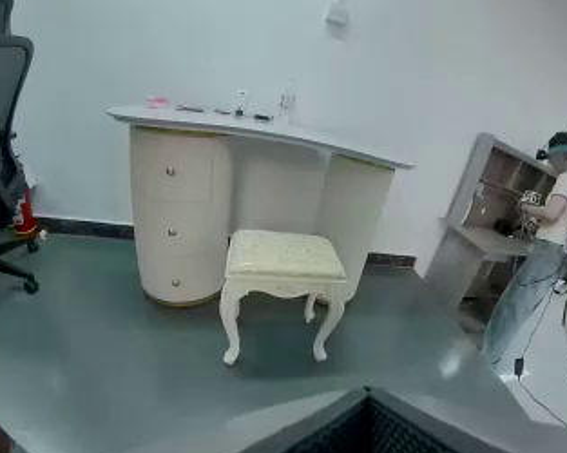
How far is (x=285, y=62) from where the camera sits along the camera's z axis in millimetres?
1215

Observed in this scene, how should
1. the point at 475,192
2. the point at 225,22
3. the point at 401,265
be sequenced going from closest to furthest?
the point at 225,22
the point at 475,192
the point at 401,265

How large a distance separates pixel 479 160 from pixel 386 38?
0.871 meters

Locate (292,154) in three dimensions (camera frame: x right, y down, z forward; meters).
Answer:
(0.038, -0.363, 1.397)

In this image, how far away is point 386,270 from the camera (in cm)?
164.1

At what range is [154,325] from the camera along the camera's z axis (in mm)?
1020

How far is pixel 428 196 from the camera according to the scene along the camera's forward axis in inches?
59.86

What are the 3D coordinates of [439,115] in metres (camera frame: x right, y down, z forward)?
(0.831, -0.655, 1.322)

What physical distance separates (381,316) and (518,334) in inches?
33.39

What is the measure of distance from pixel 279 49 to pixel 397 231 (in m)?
1.199

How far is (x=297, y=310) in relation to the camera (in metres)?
1.206

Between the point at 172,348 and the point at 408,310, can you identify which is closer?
the point at 172,348

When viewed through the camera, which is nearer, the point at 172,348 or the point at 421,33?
the point at 172,348

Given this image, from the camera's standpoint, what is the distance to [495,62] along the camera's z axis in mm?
1186

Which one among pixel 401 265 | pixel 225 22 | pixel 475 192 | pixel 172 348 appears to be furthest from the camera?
pixel 401 265

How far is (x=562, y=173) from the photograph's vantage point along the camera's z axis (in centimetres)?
96.2

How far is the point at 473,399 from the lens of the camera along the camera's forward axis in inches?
30.30

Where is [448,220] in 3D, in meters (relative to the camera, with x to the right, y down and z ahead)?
(1.048, -0.062, 1.547)

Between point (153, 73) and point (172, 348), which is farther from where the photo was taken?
point (153, 73)

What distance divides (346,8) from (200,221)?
116.2 cm

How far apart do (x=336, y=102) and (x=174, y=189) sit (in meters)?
0.859

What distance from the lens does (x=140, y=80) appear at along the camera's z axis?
1.202 m

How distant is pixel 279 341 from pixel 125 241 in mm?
1057
